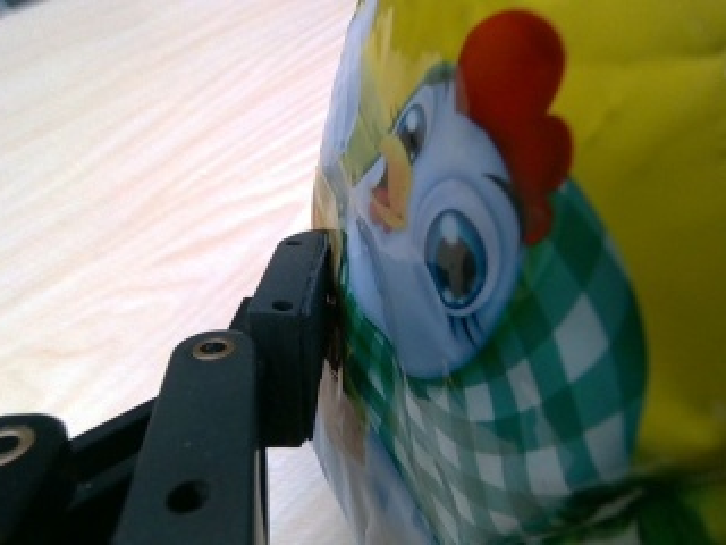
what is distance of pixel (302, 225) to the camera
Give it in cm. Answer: 21.9 centimeters
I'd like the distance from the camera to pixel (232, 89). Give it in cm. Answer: 29.4 centimeters
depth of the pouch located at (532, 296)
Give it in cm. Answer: 5.4 centimeters
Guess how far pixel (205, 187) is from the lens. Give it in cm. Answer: 24.2 centimeters
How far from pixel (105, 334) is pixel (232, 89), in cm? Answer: 16.8 centimeters
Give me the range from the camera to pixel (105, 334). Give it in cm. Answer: 19.5 centimeters
